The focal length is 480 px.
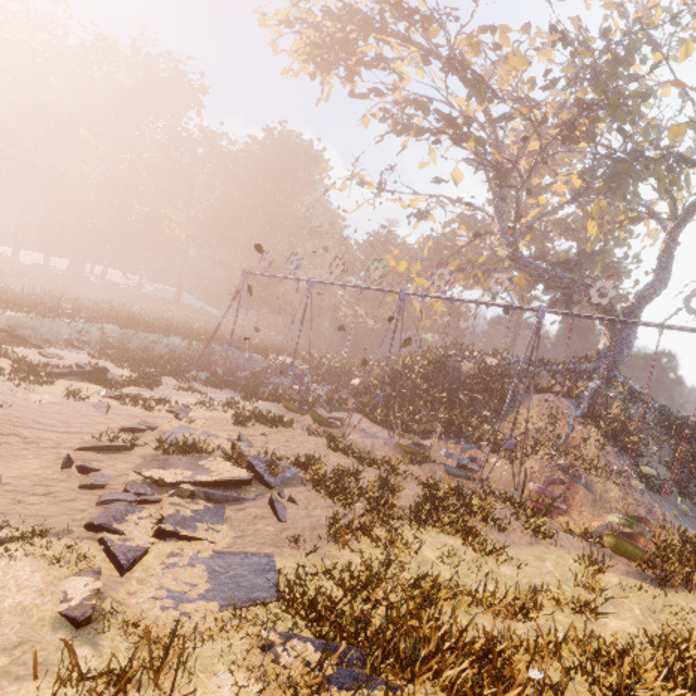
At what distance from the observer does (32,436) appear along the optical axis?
11291 millimetres

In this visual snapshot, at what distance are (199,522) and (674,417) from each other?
2430 centimetres

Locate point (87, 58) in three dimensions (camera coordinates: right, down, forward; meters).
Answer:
(-32.39, -36.23, 66.38)

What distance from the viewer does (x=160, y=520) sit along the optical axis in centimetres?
819

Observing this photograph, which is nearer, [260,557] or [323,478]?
[260,557]

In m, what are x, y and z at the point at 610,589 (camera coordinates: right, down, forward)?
(5.41, 4.98, 9.07)

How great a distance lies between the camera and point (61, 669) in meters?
4.46

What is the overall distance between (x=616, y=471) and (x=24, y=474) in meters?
19.1

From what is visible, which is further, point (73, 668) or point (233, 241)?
point (233, 241)

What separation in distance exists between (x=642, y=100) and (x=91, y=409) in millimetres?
24639

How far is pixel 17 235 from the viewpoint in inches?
2543

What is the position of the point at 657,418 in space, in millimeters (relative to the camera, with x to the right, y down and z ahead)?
(15926, 3666, 22807)

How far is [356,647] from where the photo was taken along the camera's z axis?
17.6ft

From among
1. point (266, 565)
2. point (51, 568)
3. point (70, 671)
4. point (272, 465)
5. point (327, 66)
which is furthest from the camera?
point (327, 66)

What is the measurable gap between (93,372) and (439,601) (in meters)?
16.1

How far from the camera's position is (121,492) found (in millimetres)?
9107

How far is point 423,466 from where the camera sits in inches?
653

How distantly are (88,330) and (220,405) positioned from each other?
1511 cm

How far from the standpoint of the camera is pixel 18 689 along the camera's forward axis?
419 cm

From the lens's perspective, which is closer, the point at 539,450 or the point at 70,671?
the point at 70,671

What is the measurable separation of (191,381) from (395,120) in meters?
21.0

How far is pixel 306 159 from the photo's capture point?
6539 cm

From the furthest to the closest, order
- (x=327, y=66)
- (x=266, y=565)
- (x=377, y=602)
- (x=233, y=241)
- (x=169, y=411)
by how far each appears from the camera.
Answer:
(x=233, y=241) → (x=327, y=66) → (x=169, y=411) → (x=266, y=565) → (x=377, y=602)
